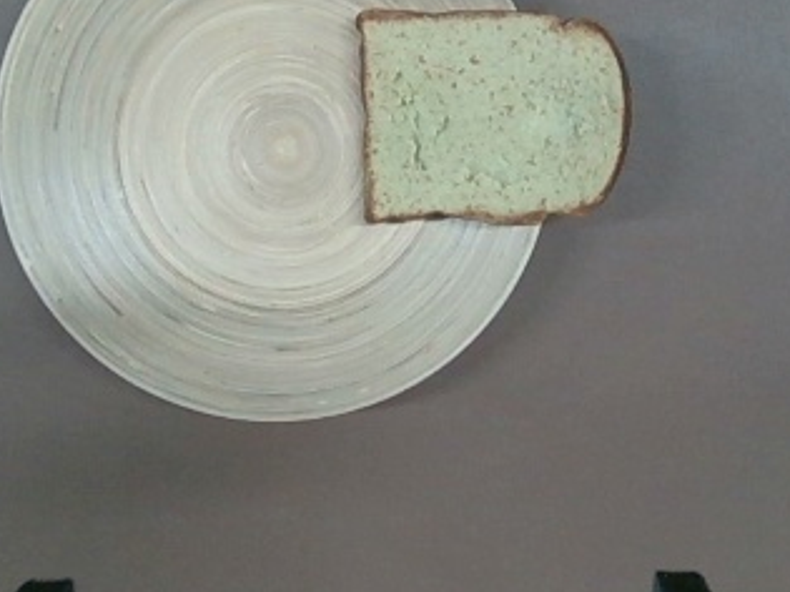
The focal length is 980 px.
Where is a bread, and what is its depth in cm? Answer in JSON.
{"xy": [495, 114], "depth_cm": 50.6}
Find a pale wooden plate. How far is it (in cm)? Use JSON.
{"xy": [211, 154], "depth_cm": 55.5}
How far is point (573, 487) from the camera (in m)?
0.581
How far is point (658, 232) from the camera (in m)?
0.565
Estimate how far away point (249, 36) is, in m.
0.544
